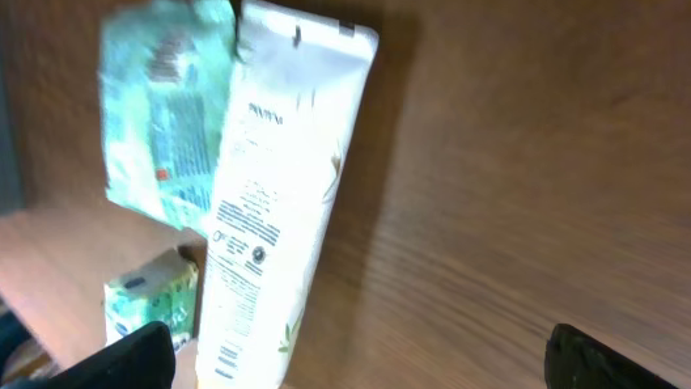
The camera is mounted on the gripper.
Measured from the camera, the closer of the spot at pixel [335, 279] and the spot at pixel [292, 7] is the spot at pixel [292, 7].
Relative to the camera, the spot at pixel [313, 368] sits at a depth of 9.6 inches.
The camera is separated from the spot at pixel [29, 43] by 13.9 inches.
